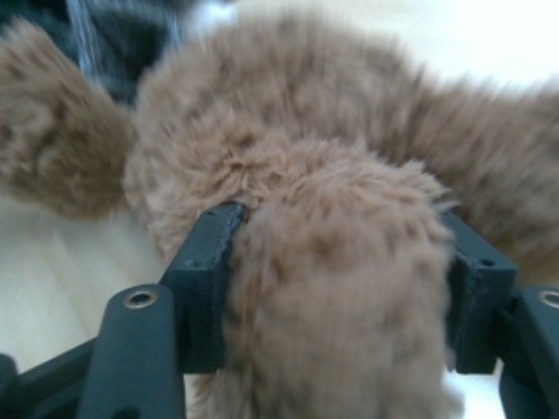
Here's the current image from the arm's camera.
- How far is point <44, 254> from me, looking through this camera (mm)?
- roughly 285 mm
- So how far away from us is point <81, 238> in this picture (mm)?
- roughly 287 mm
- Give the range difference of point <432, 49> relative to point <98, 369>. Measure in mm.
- roughly 306 mm
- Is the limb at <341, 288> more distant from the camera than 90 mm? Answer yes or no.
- no
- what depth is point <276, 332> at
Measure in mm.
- roughly 72 mm
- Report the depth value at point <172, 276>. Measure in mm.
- roughly 71 mm
